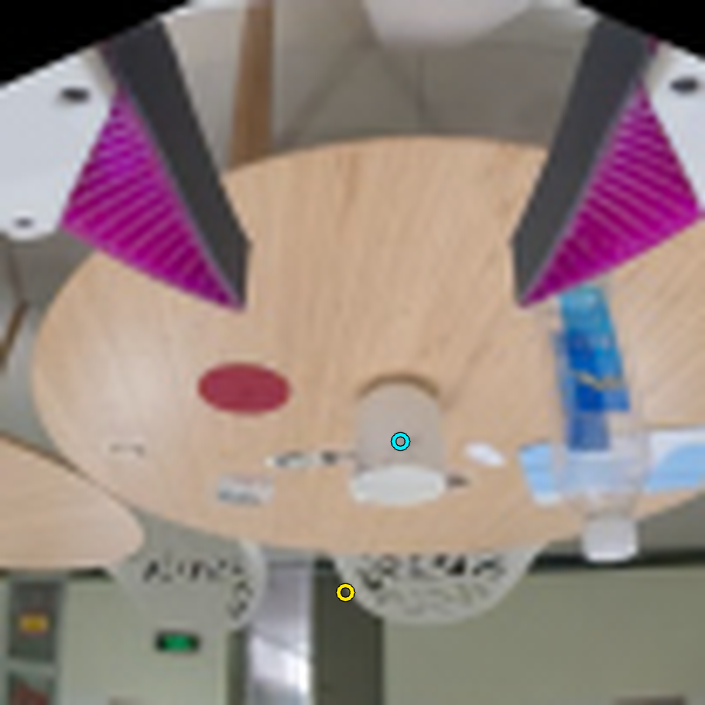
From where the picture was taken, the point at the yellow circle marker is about 412 centimeters away.
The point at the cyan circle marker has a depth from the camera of 52 centimeters.
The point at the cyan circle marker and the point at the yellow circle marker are 396 centimeters apart.
